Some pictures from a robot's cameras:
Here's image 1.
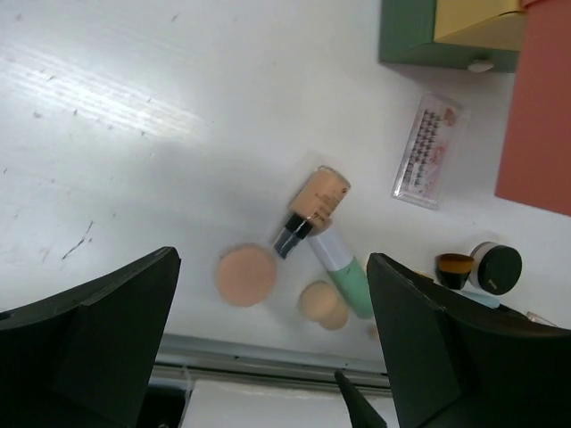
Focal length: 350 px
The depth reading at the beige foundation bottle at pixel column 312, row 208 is 319 millimetres.
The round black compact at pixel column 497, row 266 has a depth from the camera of 418 millimetres.
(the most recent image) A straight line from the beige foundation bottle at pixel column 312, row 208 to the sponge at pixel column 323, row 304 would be 107 millimetres long.
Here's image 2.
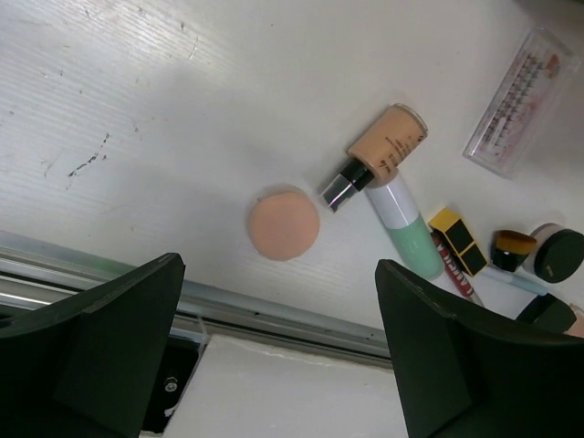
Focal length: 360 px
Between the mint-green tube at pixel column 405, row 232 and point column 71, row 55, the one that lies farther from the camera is the mint-green tube at pixel column 405, row 232.
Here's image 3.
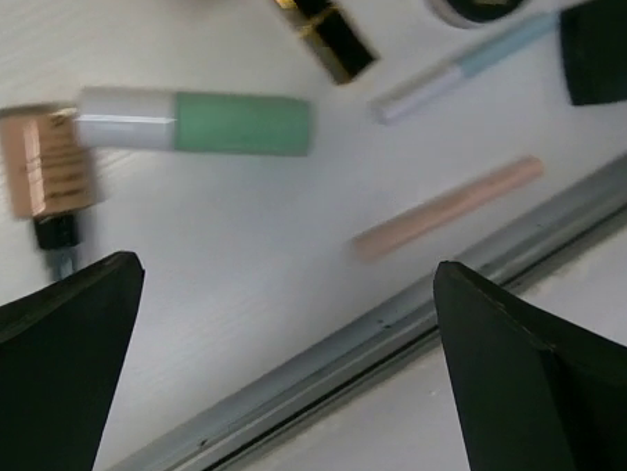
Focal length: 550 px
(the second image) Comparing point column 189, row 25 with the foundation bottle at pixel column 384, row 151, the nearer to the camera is point column 189, row 25.
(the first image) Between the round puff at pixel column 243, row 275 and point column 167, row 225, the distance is 86 millimetres.
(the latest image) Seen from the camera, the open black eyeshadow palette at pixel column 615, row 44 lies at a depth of 327 millimetres.
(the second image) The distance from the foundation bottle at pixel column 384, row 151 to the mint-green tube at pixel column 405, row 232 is 78 millimetres.
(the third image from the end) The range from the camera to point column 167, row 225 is 312 millimetres.
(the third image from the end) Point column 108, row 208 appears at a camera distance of 294 millimetres.
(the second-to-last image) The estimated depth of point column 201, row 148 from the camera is 257 millimetres.
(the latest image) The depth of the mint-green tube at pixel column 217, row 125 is 269 millimetres.
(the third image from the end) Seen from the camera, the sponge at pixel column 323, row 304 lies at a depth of 360 millimetres.
